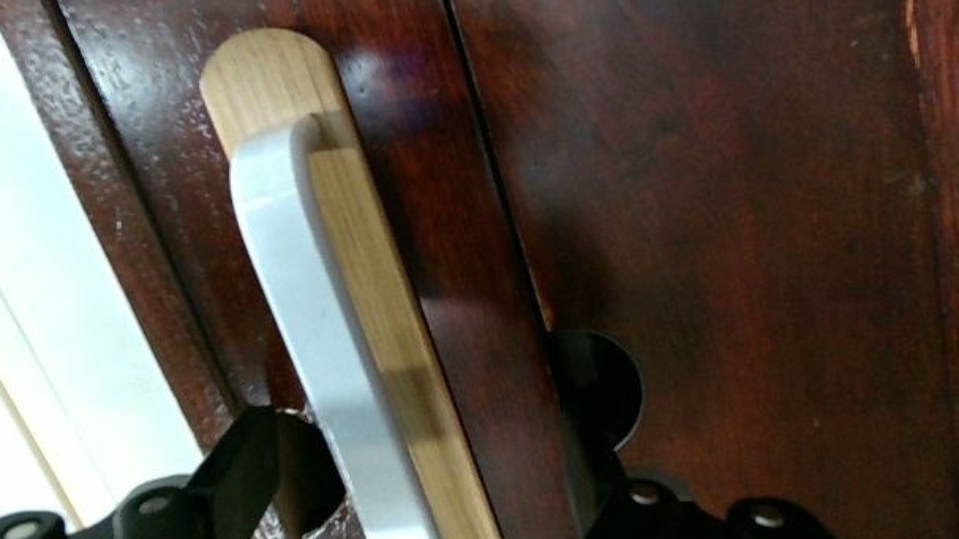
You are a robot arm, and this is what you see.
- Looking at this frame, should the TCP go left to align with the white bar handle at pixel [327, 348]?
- Yep.
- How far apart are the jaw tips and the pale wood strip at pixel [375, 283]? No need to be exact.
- About 4 centimeters.
